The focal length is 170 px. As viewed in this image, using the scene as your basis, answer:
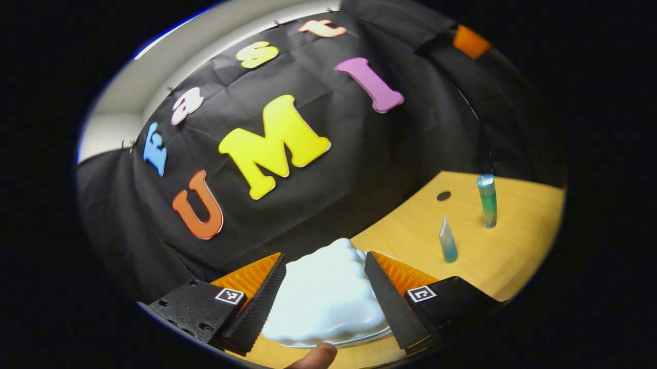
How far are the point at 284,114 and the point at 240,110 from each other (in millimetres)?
172

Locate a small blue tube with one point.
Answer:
(447, 241)

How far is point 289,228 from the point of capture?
1.652 ft

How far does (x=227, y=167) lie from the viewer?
0.478 meters

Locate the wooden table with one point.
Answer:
(513, 257)

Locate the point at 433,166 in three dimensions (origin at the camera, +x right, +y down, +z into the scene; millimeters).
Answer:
(384, -83, 499)

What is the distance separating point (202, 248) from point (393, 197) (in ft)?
2.683

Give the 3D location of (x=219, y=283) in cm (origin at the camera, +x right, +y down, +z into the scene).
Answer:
(-7.1, 7.3, 7.0)

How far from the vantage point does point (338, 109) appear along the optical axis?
18.10 inches

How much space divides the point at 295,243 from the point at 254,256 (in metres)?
0.189

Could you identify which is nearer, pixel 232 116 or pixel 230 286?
pixel 230 286

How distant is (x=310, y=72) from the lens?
17.41 inches

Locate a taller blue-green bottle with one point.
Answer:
[486,199]

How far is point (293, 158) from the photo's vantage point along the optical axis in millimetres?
472

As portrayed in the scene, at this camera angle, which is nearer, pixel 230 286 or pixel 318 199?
pixel 230 286

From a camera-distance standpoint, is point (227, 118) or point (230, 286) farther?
point (227, 118)

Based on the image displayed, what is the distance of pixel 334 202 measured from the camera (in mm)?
494

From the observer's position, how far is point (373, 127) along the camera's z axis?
468 mm

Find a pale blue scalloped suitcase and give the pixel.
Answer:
[326, 303]

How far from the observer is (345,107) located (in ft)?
1.507

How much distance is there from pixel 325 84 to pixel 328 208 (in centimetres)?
47.2
